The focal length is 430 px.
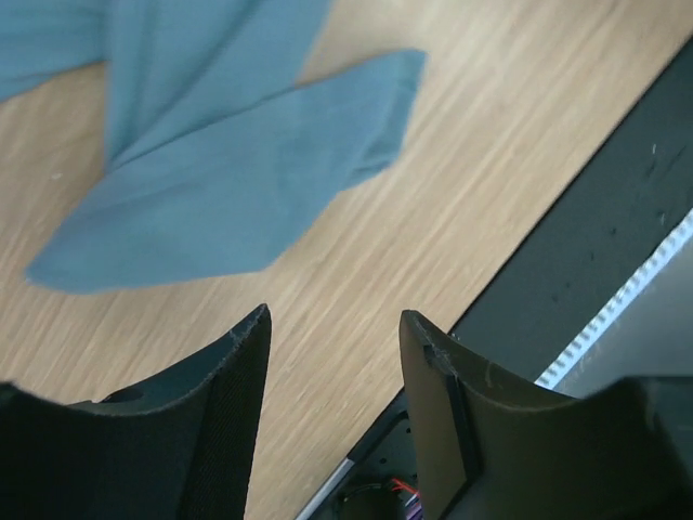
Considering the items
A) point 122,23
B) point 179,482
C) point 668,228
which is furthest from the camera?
point 668,228

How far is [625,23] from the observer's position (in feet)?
0.994

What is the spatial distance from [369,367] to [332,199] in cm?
15.1

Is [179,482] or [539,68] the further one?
[539,68]

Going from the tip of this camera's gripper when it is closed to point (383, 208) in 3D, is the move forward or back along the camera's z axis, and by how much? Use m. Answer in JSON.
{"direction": "forward", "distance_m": 0.172}

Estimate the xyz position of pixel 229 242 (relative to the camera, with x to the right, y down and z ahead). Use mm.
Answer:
(-87, -15, 311)

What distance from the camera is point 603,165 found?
0.335 meters

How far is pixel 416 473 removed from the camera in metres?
0.410

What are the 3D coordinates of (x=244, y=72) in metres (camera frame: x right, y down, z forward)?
(-0.067, -0.124, 0.274)

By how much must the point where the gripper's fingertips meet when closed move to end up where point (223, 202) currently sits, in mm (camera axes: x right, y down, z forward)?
(-84, -61, 152)

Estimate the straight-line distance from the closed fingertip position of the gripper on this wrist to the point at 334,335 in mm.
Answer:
207

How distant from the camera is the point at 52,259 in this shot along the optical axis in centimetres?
29.6

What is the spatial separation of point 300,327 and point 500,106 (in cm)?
22.7

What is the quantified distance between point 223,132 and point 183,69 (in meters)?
0.044

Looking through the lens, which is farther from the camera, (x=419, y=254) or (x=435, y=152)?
(x=419, y=254)

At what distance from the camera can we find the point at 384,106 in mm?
296

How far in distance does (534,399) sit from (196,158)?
0.272 meters

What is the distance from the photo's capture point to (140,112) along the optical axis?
0.273 metres

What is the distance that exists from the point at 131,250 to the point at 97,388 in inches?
4.77

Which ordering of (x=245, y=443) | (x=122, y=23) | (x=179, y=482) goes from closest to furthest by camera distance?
(x=179, y=482), (x=245, y=443), (x=122, y=23)

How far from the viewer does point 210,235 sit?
1.009 feet

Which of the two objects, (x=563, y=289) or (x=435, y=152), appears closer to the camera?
(x=435, y=152)

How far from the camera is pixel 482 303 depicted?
1.185 feet

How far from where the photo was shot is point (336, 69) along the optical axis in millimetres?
283

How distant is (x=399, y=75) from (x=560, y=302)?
0.779ft

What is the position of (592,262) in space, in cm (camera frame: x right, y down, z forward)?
(21.1, 0.0, 36.3)

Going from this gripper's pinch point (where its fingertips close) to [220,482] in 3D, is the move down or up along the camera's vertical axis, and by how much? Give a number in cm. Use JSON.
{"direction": "down", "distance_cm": 2.5}
